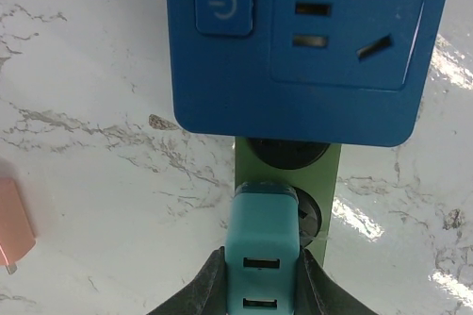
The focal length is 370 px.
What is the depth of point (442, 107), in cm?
17.1
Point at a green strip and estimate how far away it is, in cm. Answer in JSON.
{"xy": [317, 178], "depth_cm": 16.2}
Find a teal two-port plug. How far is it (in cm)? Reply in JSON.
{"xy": [262, 242], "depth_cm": 12.4}
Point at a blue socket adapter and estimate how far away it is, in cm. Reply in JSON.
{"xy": [286, 58], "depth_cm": 8.1}
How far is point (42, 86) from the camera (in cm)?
17.9
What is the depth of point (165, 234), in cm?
21.7
